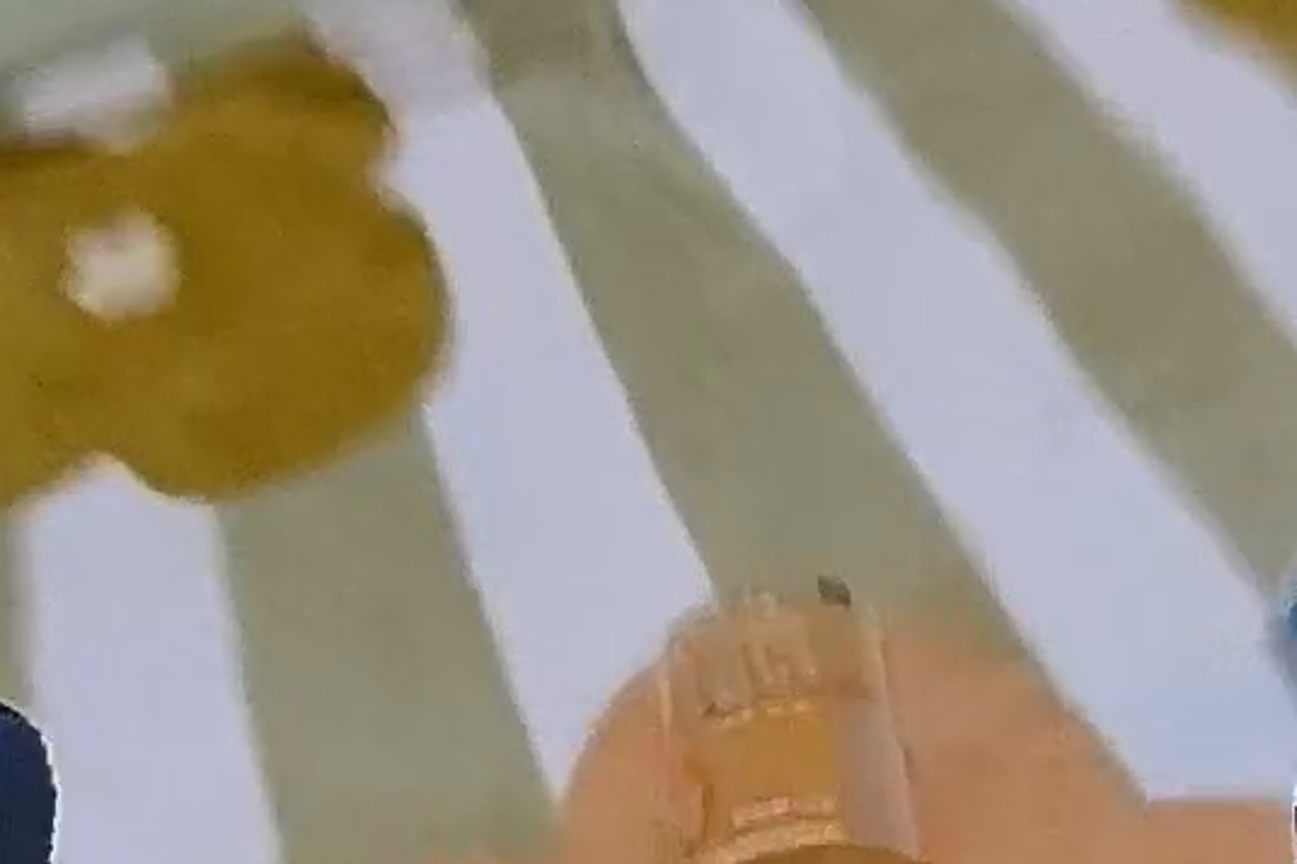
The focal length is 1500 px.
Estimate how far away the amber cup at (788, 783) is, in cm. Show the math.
Physical size: about 5.4 cm
Edge pixels: (670, 810), (906, 757)
Size in pixels = sqrt((906 - 670)^2 + (810 - 757)^2) = 242 px
Distance = focal length * physical size / size in pixels = 1500 * 5.4 / 242 = 33.5 cm
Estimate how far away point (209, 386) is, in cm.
49.1
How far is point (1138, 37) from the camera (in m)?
0.565
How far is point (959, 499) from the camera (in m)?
0.431
